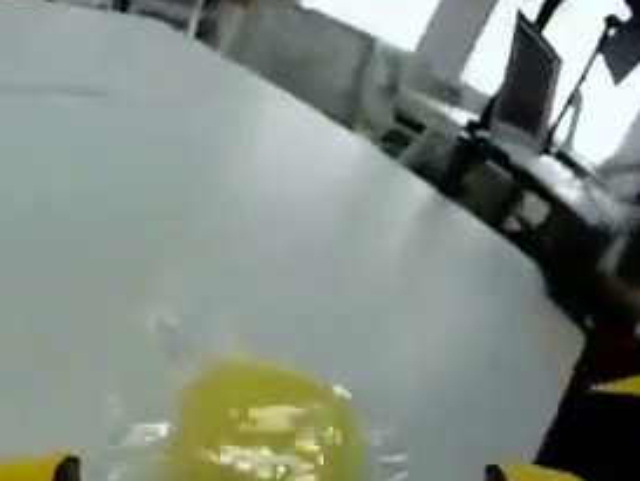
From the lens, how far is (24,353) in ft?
0.65

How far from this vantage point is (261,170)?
20.61 inches

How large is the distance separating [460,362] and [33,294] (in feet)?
0.99

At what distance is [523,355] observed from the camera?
0.43m

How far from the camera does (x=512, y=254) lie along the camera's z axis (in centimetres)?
67.8

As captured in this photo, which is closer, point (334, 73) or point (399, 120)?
point (334, 73)

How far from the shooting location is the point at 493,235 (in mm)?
718

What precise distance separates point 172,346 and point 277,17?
141.2 centimetres

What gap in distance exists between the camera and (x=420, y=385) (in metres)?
0.32

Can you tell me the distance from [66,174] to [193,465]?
27.1cm

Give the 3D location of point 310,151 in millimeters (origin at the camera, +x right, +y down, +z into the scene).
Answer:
(-12, -119, 661)

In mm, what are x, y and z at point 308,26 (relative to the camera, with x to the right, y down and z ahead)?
(-30, -682, 1489)

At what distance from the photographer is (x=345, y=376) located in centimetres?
29.5

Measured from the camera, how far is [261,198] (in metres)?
0.46

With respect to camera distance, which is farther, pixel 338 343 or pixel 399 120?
pixel 399 120

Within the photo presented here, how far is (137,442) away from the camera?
7.51 inches

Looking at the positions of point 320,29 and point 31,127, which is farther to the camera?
point 320,29

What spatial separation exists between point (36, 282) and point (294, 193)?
0.31 m

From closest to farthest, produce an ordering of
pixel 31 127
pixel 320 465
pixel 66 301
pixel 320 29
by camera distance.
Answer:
pixel 320 465 < pixel 66 301 < pixel 31 127 < pixel 320 29

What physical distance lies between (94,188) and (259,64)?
1215mm

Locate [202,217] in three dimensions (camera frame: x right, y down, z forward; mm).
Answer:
(-92, -18, 384)

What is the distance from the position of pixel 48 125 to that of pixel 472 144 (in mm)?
707

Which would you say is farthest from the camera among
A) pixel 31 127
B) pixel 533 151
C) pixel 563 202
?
pixel 533 151
